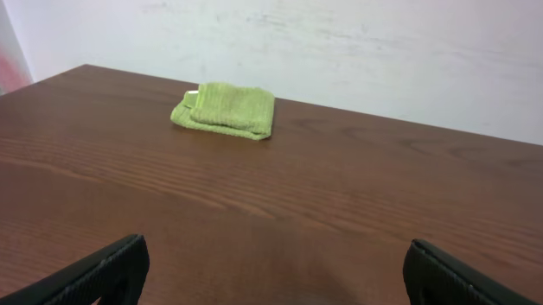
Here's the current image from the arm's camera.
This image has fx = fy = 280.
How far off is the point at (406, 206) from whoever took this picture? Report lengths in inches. About 14.5 in
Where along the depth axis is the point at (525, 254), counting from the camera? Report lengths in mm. About 321 mm
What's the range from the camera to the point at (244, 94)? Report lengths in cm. About 50.9 cm
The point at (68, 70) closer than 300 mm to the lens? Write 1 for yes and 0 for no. 0
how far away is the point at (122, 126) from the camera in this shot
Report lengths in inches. About 17.9 in
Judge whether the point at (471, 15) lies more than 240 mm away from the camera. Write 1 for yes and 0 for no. 1
